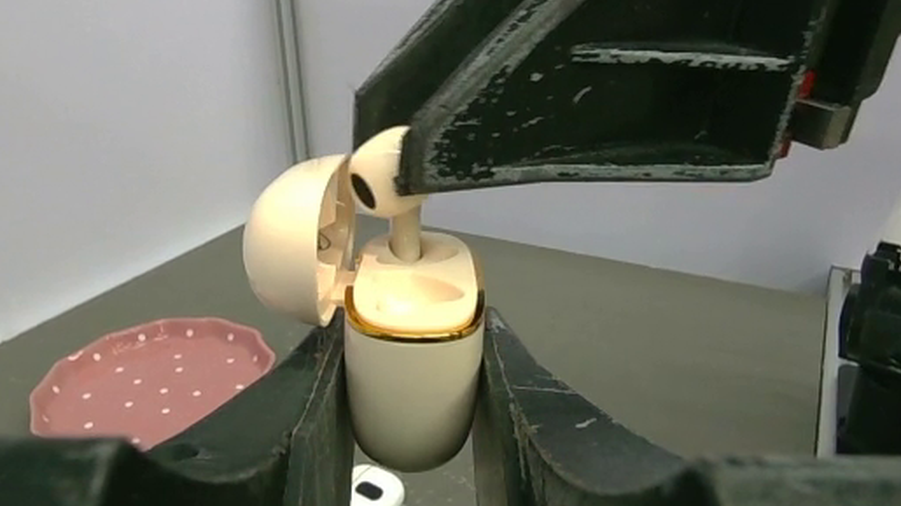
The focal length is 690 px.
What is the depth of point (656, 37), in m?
0.131
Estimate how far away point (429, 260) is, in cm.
12.3
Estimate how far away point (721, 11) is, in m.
0.137
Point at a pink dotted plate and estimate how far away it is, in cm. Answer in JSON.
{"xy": [146, 382], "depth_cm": 58.8}
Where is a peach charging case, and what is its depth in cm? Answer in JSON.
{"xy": [413, 317], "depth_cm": 10.2}
